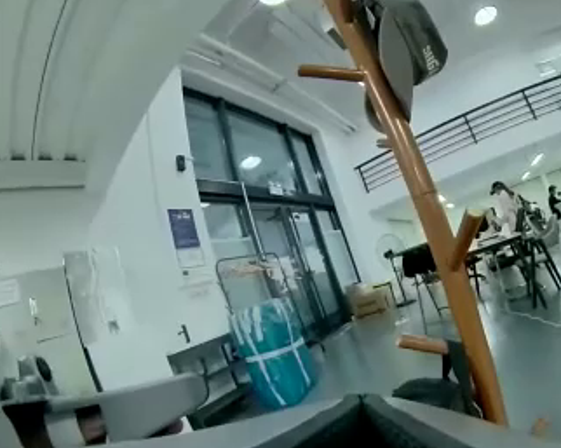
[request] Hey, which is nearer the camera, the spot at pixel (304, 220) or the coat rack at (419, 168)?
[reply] coat rack at (419, 168)
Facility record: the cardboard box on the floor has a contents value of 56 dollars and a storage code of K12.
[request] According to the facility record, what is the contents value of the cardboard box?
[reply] The contents value of the cardboard box is 56 dollars.
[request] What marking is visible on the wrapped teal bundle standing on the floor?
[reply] A pale band runs across the bundle.
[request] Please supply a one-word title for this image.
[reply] Interior
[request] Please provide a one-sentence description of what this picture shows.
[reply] The picture shows a tilted view of a bright indoor space with a wooden coat rack in the foreground, a wrapped teal bundle near dark-framed glass doors, and people by tables in the background.
